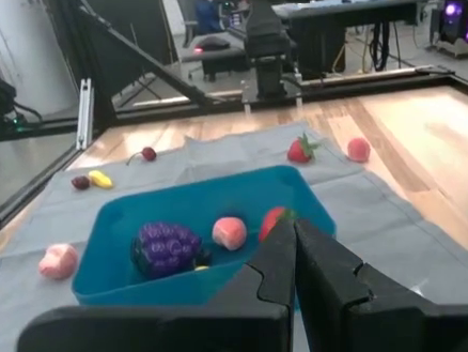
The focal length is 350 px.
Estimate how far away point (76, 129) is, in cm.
75.8
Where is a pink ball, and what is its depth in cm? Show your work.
Position in the image: (229, 234)
Edge pixels: (213, 233), (246, 233)
Apparent size = 246 - 213 = 33 px
True size: about 3.1 cm
Distance = focal length * true size / apparent size = 350 * 3.1 / 33 = 32.9 cm
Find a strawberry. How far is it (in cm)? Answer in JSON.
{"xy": [299, 153], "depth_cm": 48.5}
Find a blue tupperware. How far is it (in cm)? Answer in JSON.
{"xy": [243, 195], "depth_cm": 35.0}
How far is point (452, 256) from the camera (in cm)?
29.7
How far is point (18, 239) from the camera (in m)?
0.407
